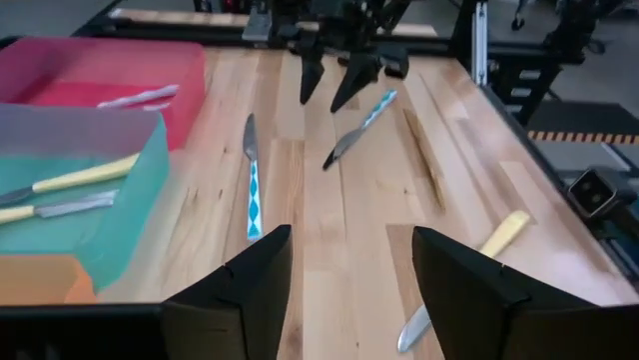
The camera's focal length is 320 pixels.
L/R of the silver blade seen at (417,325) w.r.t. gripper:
right
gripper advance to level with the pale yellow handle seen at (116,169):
9.4 inches
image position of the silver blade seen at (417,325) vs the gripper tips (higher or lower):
lower
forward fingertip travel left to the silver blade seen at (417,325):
4.4 inches
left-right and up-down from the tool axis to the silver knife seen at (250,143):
left: 4.2 inches; down: 1.6 inches
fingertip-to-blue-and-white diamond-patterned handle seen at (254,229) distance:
8.7 inches
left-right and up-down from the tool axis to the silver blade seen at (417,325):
right: 2.6 inches; down: 5.6 inches
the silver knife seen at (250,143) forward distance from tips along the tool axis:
12.6 inches
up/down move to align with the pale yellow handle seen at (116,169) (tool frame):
down: 2.0 inches
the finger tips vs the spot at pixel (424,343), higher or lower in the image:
higher
